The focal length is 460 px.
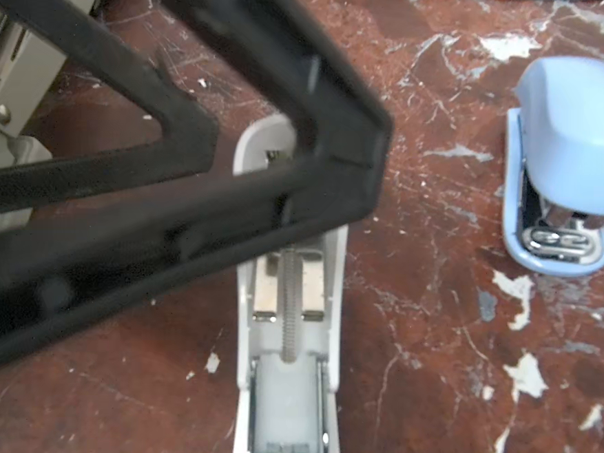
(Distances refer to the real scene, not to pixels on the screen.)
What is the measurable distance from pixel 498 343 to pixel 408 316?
24mm

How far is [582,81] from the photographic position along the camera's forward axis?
0.132 m

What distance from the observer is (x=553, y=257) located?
13.5 centimetres

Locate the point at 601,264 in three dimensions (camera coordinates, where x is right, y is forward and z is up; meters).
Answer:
(0.083, 0.133, -0.010)

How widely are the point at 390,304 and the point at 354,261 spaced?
17mm

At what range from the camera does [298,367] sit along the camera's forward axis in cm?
10.4

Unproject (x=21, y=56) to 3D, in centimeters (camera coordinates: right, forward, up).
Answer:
(-9.7, 16.0, 5.4)

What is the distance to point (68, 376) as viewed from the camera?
0.126m

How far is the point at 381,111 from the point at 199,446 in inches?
3.55

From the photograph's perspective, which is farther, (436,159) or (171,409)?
(436,159)

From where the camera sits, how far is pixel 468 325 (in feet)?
0.427

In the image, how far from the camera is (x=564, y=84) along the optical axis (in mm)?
133

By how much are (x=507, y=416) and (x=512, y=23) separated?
15.0 cm

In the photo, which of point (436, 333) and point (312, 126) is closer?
point (312, 126)

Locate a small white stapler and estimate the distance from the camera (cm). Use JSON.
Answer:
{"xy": [288, 303], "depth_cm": 10.8}

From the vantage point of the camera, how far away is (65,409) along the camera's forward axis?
120 millimetres

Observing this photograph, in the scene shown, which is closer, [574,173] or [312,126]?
[312,126]

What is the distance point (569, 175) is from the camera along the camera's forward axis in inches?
4.54
